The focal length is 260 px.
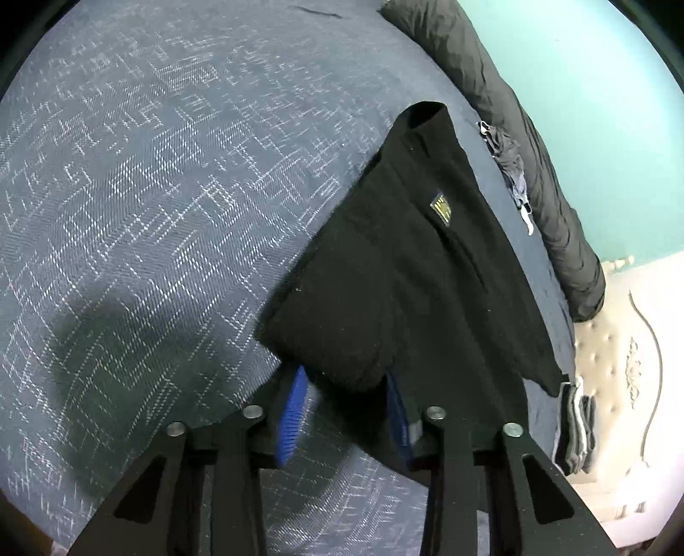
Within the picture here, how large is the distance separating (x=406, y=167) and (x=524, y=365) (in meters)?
0.364

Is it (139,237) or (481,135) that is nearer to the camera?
(139,237)

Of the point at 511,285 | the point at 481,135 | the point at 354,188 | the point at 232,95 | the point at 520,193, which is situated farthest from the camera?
the point at 520,193

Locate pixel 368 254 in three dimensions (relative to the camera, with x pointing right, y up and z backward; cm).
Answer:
(1.5, 2.3, -14.9)

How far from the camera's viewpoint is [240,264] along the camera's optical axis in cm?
11.1

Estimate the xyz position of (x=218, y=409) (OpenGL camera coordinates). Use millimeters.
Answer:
(-49, -46, -90)

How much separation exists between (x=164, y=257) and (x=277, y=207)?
64mm

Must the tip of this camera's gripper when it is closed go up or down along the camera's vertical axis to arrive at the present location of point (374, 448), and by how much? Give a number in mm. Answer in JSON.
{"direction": "down", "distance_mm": 56}

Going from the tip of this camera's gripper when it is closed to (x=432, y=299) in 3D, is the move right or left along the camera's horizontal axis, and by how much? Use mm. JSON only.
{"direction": "right", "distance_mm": 64}

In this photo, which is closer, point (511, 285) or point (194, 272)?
point (194, 272)

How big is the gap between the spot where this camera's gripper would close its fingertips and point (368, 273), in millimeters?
50

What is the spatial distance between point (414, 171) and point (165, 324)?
0.714ft

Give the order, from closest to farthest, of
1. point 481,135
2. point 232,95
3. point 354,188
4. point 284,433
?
point 284,433, point 232,95, point 354,188, point 481,135

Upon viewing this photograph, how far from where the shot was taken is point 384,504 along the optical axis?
132mm

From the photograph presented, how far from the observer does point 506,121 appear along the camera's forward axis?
2.071 ft

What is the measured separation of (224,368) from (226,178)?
88 mm

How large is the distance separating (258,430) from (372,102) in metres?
0.303

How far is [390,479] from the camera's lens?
14.0cm

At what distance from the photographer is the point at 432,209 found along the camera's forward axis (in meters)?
0.212

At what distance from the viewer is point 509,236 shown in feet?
1.564

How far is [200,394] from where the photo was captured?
0.087 m

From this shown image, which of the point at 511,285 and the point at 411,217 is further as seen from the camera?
the point at 511,285

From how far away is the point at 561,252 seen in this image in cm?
87.8

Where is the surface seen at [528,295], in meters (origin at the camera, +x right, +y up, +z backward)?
(0.343, -0.003, -0.404)

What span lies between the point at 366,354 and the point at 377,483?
0.292 ft

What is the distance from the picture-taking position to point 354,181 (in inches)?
6.96

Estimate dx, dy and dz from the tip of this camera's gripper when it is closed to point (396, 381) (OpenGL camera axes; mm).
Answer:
(21, 1, 33)
